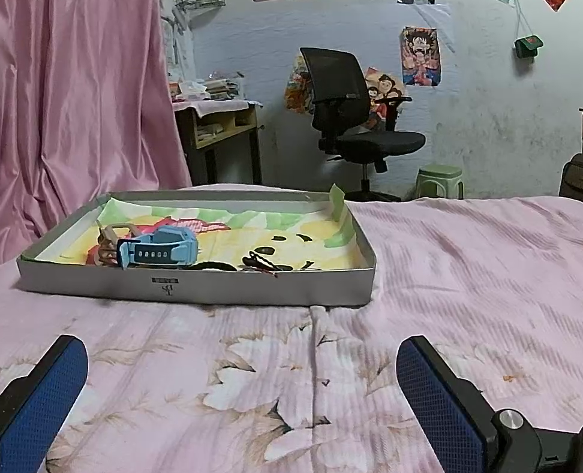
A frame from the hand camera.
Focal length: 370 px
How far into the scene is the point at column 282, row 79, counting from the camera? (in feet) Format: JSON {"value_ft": 6.9}
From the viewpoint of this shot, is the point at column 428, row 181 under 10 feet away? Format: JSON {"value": true}
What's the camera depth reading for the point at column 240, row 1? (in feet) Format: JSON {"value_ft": 6.3}
